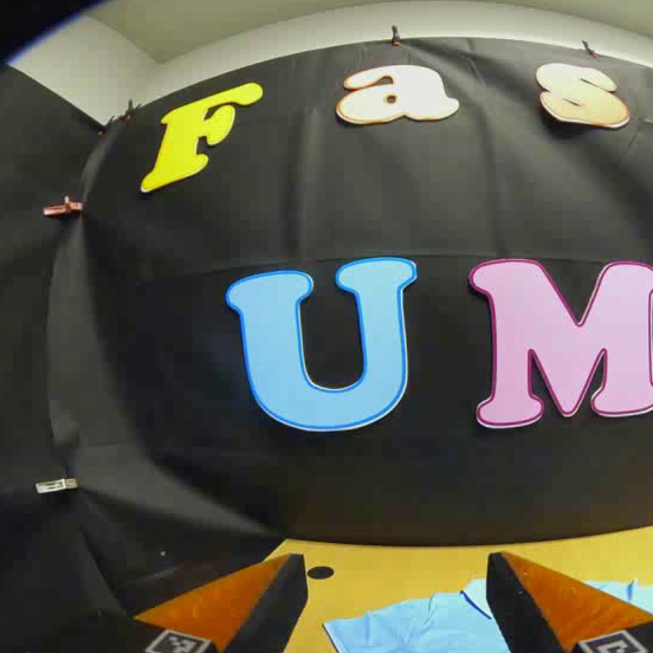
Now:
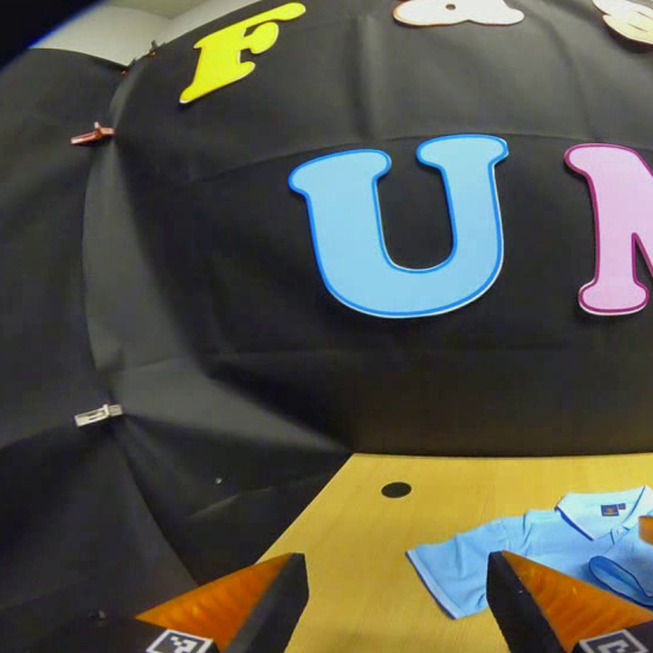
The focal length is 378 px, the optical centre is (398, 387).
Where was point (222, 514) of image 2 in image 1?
[166, 585]
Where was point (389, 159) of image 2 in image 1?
[312, 281]
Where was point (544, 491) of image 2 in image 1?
[452, 577]
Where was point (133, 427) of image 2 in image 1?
[86, 500]
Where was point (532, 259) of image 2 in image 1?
[436, 377]
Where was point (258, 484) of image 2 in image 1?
[197, 559]
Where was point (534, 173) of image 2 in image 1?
[441, 292]
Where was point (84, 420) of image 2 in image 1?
[44, 488]
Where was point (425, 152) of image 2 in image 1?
[343, 276]
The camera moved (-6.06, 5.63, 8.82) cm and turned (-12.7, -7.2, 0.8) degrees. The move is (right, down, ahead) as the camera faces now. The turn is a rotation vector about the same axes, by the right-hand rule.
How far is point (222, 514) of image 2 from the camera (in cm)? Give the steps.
Match in image 1: (166, 585)
Lens distortion: too large to triangulate
Depth by eye ≈ 69.9 cm
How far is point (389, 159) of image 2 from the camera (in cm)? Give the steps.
Match in image 1: (312, 281)
Lens distortion: too large to triangulate
Depth by eye ≈ 47.7 cm
